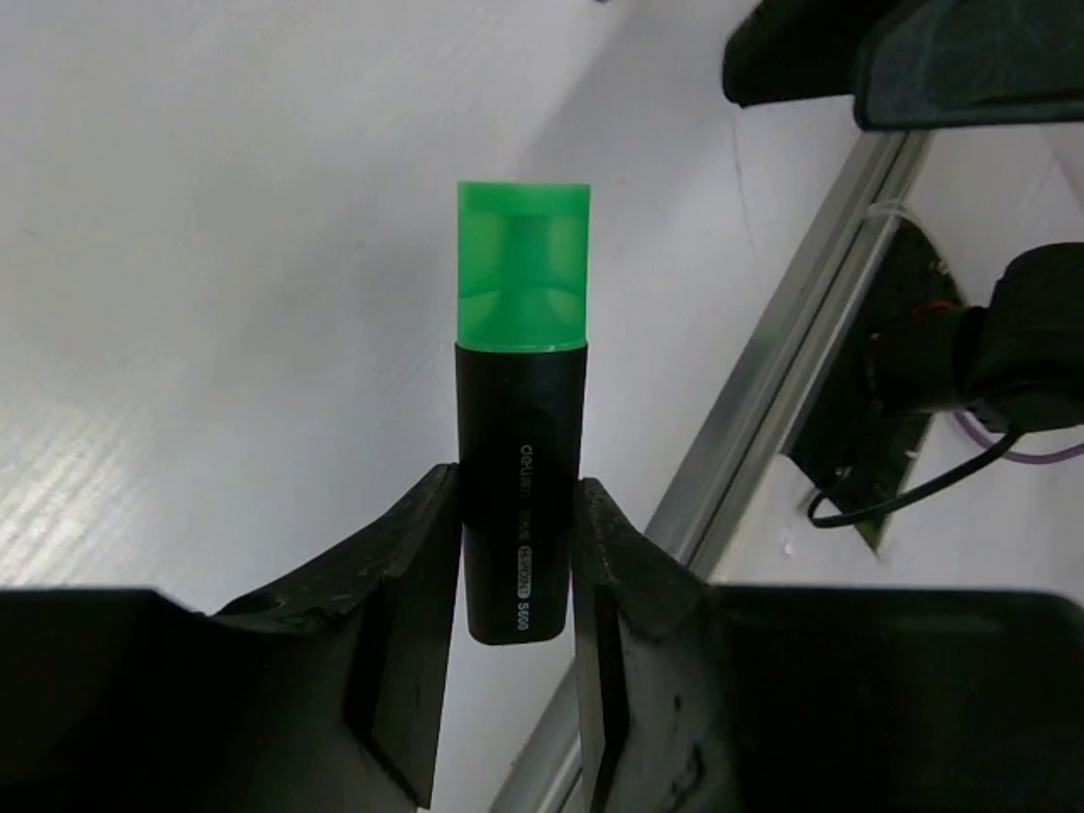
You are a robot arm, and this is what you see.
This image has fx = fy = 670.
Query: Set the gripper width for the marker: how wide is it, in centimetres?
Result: 2.6cm
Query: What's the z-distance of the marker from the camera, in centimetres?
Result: 13.1cm
